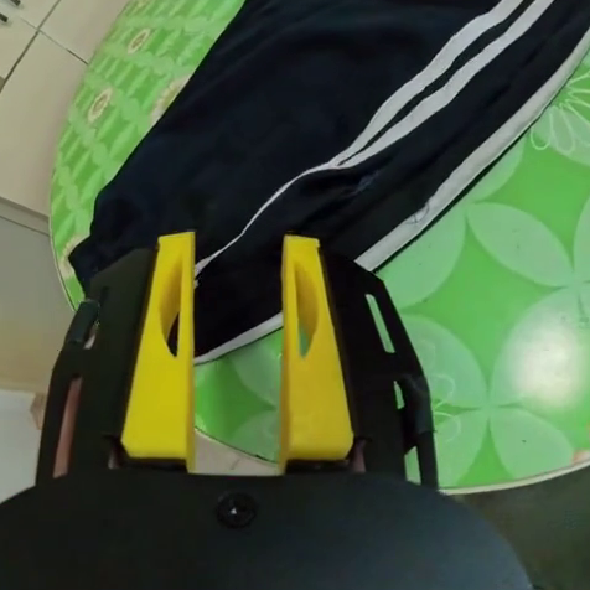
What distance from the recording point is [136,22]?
57.5 cm

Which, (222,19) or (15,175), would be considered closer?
(222,19)

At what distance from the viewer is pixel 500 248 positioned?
8.14 inches

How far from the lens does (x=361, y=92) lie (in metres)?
0.248

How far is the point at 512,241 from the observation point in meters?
0.203

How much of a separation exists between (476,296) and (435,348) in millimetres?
41

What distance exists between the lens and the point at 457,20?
0.221 meters

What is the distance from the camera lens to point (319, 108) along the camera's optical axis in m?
0.256

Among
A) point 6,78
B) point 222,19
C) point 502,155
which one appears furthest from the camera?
point 6,78

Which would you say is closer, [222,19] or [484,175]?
[484,175]

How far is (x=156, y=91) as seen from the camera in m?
0.435

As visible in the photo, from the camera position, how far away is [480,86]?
20.5 centimetres

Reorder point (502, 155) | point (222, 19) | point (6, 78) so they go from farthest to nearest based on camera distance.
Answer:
point (6, 78) > point (222, 19) > point (502, 155)

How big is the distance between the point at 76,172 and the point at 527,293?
0.645m

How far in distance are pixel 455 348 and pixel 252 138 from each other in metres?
0.228

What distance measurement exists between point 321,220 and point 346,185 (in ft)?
0.099

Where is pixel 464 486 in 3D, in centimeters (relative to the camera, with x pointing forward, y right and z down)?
(18.7, 10.6, 11.6)

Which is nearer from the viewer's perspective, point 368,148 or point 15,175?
point 368,148

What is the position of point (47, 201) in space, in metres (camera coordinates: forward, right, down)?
(0.934, -0.824, -0.299)

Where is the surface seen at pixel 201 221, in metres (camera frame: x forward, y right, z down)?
(0.280, -0.078, -0.061)

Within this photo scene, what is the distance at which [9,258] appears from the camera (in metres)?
1.422

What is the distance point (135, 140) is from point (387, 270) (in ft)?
1.306

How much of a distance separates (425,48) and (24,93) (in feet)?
3.679
